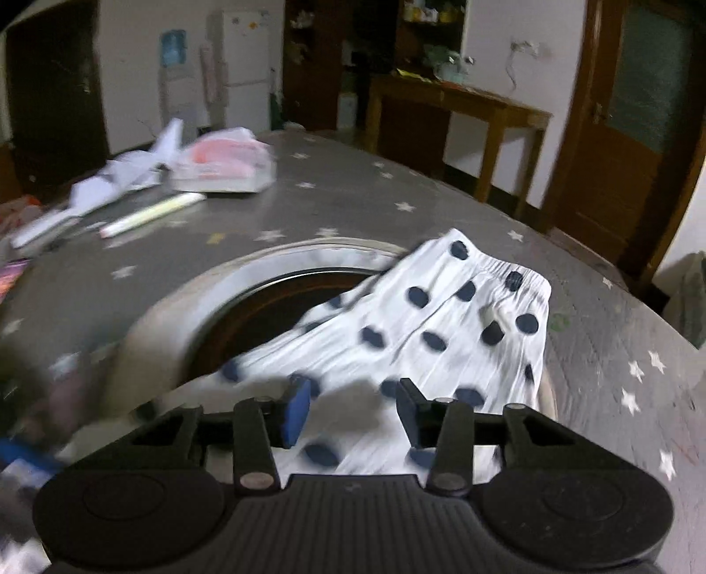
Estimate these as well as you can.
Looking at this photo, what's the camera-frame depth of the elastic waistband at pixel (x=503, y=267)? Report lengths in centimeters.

Around 26.9 centimeters.

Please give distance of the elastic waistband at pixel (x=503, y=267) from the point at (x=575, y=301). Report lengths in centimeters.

Around 10.5 centimeters.

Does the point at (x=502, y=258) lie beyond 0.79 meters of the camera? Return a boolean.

False

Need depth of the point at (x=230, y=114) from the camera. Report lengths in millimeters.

Around 2543 millimeters.

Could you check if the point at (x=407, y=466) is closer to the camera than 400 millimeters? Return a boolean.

True

